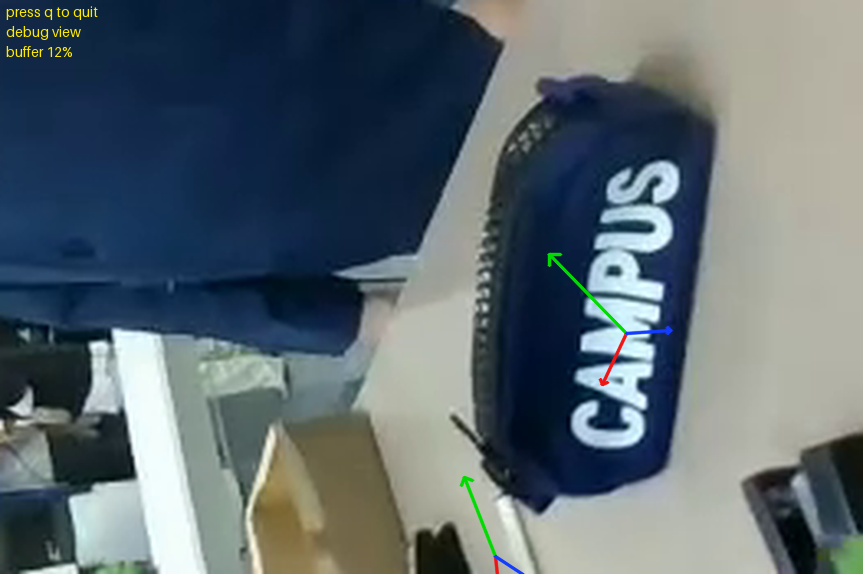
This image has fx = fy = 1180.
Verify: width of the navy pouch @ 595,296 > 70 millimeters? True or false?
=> True
